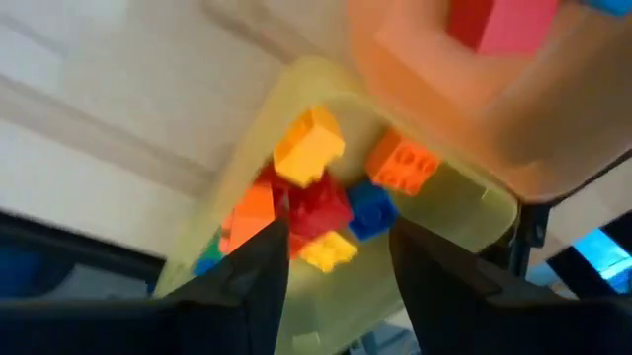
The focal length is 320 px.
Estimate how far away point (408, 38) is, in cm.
15.7
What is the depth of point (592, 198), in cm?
26.6
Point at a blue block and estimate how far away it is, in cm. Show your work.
Pixel: (369, 200)
Edges: (354, 186), (380, 232)
Span in pixels = sqrt((380 - 354)^2 + (232 - 186)^2) = 53 px
Actual span ≈ 3.4 cm
Depth = focal length * actual span / span in pixels = 320 * 3.4 / 53 = 20.5 cm
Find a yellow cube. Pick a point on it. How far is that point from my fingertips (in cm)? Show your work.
Where the fingertips would meet: at (348, 232), depth ≈ 10.9 cm
Yellow cube: at (310, 147), depth ≈ 15.2 cm
Ahead = object depth - fingertip depth = 15.2 - 10.9 = 4.3 cm
Right of the fingertips ≈ -1.4 cm
Down from the fingertips ≈ -3.3 cm
Straight-line distance = sqrt(ahead^2 + right^2 + down^2) = sqrt(4.3^2 + (-1.4)^2 + (-3.3)^2) = 5.6 cm
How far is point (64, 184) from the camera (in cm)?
18.3
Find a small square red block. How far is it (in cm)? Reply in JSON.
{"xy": [499, 26], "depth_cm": 14.1}
